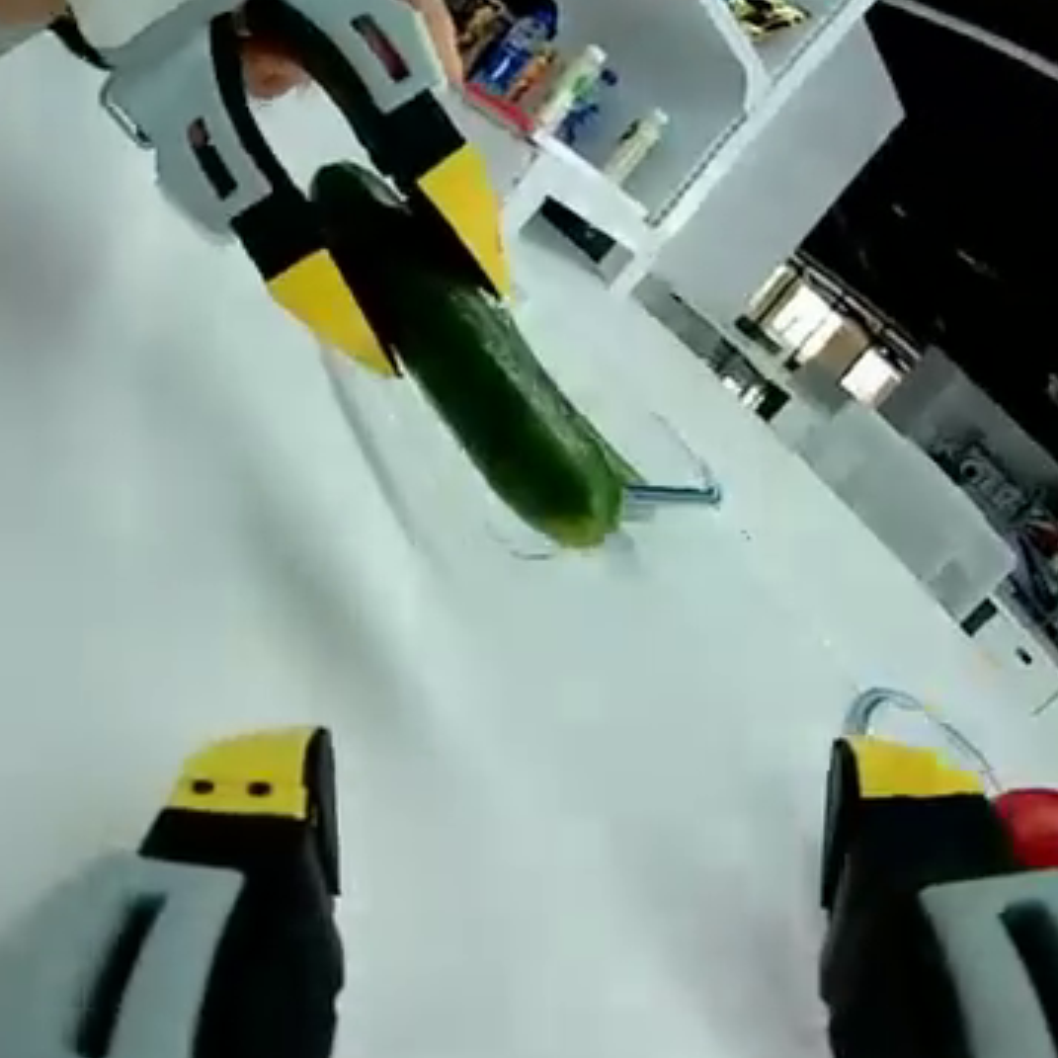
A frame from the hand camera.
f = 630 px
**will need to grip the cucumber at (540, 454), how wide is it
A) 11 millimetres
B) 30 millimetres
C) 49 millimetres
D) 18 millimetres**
B

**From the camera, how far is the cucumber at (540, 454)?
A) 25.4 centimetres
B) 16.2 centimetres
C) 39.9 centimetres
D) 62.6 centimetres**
B

